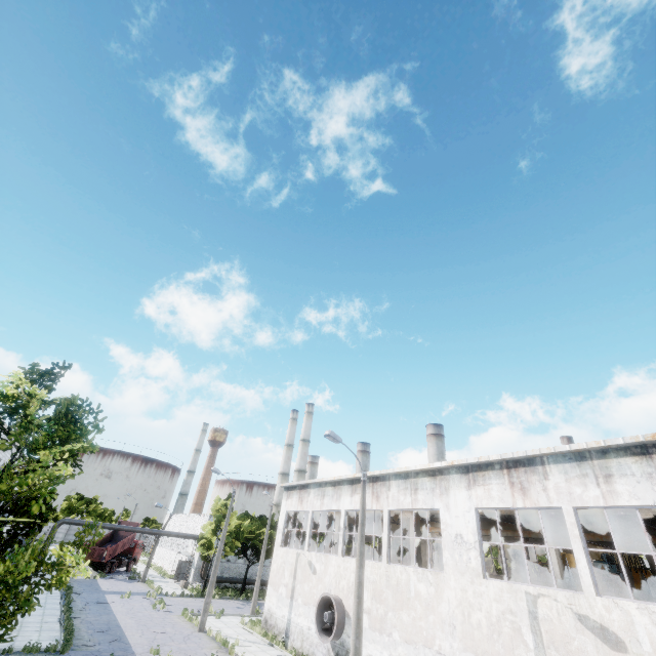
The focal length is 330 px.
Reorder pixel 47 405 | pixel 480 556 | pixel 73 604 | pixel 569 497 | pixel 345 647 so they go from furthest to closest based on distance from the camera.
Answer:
pixel 73 604
pixel 345 647
pixel 480 556
pixel 569 497
pixel 47 405

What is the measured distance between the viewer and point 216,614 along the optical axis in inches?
1062

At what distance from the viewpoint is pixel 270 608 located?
24.5 m

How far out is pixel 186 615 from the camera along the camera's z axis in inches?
1011

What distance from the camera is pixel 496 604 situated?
1300 cm

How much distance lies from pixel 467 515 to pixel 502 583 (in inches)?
106

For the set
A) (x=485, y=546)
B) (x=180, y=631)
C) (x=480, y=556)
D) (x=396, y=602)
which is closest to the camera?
(x=480, y=556)

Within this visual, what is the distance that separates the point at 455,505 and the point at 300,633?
14.3 m

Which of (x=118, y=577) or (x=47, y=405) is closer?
(x=47, y=405)

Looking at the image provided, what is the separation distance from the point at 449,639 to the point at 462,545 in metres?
3.55

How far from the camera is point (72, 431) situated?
898 cm

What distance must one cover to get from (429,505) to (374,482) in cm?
455

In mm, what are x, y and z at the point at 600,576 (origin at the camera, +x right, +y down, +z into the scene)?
(13975, 12764, 16844)

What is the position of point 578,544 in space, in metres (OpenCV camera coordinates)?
(8.94, 7.74, 11.70)

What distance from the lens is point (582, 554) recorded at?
1152cm

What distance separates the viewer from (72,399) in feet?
32.3

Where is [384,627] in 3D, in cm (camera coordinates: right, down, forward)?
(285, 1502, 1644)

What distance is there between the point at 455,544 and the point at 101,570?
4637cm

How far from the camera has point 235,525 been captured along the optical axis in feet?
134

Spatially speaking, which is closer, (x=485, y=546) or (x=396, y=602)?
(x=396, y=602)

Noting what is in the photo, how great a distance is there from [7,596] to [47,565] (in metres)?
0.77

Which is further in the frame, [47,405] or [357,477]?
[357,477]

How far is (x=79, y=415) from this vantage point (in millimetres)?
9562
